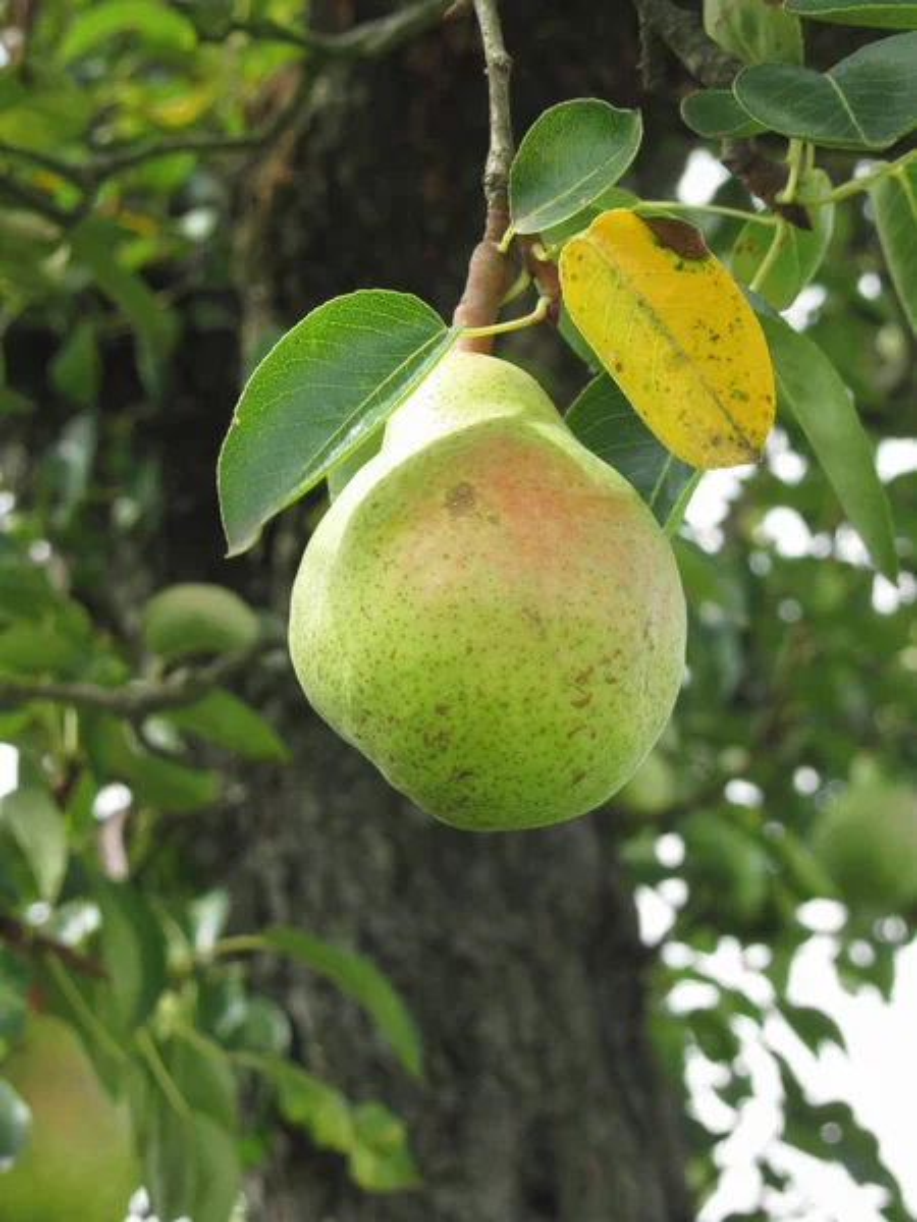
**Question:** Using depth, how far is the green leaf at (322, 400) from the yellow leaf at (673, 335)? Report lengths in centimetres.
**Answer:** About 6.8 centimeters.

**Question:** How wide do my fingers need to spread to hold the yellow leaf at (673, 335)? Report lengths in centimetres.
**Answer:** Around 2.9 centimeters, I'd say.

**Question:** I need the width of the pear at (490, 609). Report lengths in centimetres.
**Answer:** It's about 7.5 centimeters across.

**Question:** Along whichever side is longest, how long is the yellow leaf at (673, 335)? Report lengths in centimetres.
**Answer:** My estimate is 5.5 centimeters.

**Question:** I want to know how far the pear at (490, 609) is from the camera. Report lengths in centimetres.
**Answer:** Maybe 41.4 centimeters.

